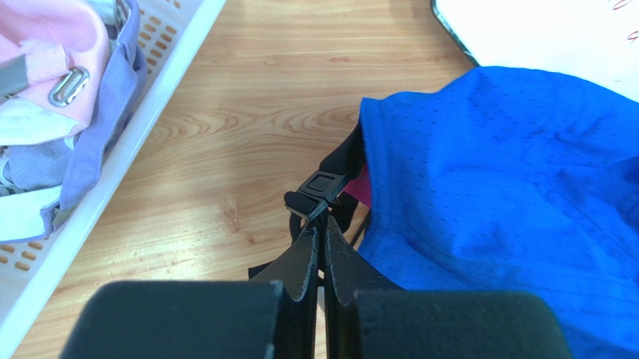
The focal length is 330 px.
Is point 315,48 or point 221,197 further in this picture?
point 315,48

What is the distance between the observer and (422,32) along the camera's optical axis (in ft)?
1.361

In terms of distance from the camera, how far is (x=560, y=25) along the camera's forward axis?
0.367m

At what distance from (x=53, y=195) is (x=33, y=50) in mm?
97

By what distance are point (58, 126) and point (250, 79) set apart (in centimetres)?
19.1

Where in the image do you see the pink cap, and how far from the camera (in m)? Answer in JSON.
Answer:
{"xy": [52, 30], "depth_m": 0.196}

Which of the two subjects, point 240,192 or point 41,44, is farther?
point 240,192

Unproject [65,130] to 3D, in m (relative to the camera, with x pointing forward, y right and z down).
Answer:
(0.186, -0.150, -0.030)

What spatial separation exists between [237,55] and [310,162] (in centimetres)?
13.7

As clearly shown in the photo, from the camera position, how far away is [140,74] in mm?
231

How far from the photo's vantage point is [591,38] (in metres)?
0.376

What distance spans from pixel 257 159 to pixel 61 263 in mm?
186

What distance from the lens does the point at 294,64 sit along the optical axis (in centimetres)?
35.9

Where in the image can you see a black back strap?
(319, 187)

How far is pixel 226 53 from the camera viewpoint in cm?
33.7

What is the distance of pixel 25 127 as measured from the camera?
189 millimetres

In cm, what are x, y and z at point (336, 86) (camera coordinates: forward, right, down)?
(37.4, 1.4, -11.1)

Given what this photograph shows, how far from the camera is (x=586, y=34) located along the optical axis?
0.373 metres

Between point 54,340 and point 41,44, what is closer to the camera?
point 41,44
